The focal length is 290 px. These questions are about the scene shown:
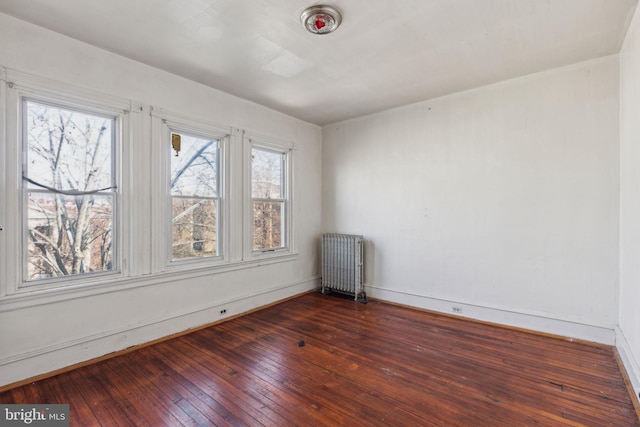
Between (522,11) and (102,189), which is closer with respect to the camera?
(522,11)

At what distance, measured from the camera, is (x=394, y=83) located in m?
3.38

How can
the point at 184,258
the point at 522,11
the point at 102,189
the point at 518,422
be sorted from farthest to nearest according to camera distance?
the point at 184,258
the point at 102,189
the point at 522,11
the point at 518,422

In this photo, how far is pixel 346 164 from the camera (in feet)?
15.6

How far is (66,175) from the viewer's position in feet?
8.37

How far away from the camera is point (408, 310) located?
12.9 ft

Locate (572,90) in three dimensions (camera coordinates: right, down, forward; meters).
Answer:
(2.54, -1.24, 2.96)

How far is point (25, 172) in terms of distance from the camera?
2.35 metres

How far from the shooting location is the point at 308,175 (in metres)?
4.85

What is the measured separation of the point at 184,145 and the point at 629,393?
4439mm

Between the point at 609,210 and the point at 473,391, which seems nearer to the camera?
the point at 473,391

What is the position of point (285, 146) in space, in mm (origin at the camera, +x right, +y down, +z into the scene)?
(-521, -1012, 4449)

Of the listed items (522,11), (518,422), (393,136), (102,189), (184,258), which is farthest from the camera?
(393,136)

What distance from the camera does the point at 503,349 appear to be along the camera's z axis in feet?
9.16

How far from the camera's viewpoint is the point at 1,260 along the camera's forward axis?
2205 mm

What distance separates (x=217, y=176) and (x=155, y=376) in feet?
7.21

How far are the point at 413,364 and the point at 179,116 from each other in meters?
3.38

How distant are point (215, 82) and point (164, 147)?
0.95m

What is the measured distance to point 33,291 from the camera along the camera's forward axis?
2332mm

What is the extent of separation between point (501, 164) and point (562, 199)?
2.22ft

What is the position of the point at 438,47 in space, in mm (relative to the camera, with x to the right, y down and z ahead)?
(1055, -1478, 2623)

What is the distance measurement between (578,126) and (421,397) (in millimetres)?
2980

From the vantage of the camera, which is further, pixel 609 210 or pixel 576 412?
pixel 609 210
